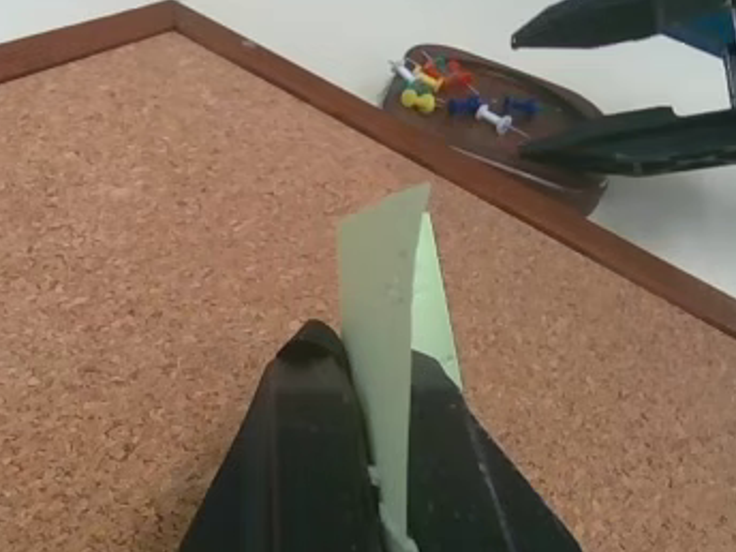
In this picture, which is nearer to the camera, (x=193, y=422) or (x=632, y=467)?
(x=193, y=422)

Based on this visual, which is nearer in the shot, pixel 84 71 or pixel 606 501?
pixel 606 501

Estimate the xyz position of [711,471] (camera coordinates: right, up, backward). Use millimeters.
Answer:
(79, -45, -202)

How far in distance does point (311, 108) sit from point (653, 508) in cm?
16.9

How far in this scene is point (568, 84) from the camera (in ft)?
1.256

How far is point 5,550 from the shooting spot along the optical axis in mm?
131

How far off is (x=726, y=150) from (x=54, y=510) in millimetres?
232

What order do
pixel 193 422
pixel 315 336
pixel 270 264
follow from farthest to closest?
pixel 270 264 → pixel 193 422 → pixel 315 336

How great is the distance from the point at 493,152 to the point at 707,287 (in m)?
0.085

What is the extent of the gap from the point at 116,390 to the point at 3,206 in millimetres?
66

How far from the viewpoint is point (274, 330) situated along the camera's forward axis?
0.637ft

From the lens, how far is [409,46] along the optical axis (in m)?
0.372

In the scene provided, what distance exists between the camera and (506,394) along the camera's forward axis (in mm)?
202

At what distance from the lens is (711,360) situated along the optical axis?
0.240m

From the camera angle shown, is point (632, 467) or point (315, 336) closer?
point (315, 336)

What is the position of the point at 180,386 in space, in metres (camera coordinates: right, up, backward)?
(-0.039, -0.023, -0.172)

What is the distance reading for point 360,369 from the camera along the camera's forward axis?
86 millimetres

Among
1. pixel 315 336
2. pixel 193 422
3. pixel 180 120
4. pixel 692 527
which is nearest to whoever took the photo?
pixel 315 336

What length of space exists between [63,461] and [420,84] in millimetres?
223

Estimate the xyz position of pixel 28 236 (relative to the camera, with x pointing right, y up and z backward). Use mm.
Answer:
(-81, 10, -194)

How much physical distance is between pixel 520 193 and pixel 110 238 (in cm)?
14.0

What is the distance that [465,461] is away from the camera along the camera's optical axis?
0.237 feet

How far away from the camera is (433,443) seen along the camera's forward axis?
0.073 metres
